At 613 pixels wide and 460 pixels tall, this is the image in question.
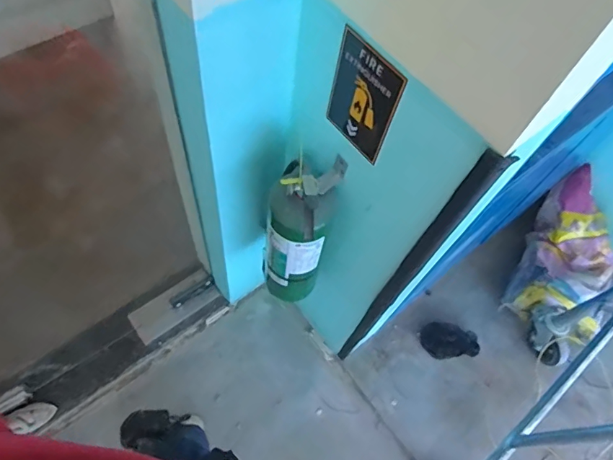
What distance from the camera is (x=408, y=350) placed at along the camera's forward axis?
149.0cm

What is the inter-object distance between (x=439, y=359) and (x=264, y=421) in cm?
59.9

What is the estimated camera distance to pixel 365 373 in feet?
4.781

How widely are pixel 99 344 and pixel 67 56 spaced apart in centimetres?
118.2

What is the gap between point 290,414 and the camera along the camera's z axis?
139.2 centimetres

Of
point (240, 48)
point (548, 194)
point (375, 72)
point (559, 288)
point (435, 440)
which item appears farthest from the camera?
point (548, 194)

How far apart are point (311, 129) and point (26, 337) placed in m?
1.447

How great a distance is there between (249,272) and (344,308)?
1.066 ft

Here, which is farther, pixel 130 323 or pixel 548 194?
pixel 548 194

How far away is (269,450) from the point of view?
1.336m

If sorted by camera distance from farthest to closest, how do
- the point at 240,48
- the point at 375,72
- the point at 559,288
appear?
the point at 559,288 → the point at 240,48 → the point at 375,72

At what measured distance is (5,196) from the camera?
5.380ft

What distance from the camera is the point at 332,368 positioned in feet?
4.791

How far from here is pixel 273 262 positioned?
99.3 cm

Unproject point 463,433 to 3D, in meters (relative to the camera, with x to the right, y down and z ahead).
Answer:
(0.490, 0.636, 1.406)

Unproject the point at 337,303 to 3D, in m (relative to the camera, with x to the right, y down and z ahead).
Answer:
(0.101, 0.235, 1.445)

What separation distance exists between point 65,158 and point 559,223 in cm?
183.0

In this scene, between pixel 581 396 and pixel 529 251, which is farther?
pixel 529 251

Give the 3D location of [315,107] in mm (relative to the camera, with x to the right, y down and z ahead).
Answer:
(18, -246, 905)

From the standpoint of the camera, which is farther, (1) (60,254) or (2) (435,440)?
(1) (60,254)

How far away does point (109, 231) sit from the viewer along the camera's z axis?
1.781 metres

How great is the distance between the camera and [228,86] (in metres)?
0.764

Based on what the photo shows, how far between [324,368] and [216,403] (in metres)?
0.352
